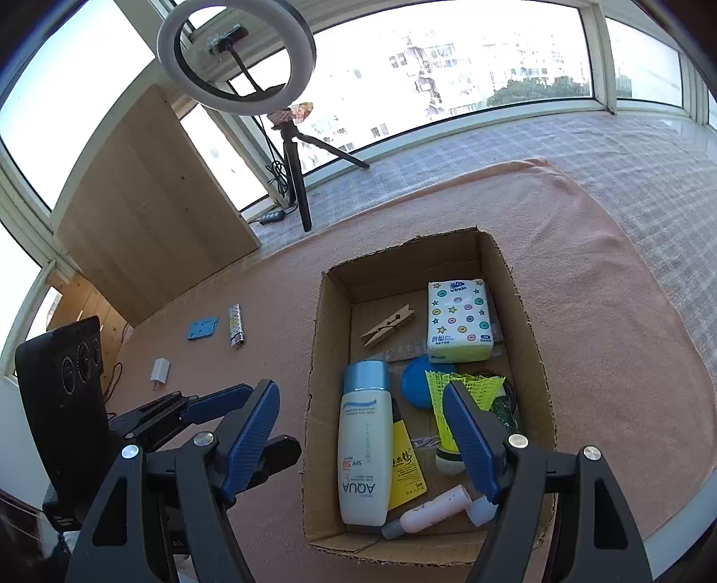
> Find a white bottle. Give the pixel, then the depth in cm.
x=364, y=444, 20 cm
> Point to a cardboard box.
x=321, y=359
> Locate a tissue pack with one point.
x=460, y=321
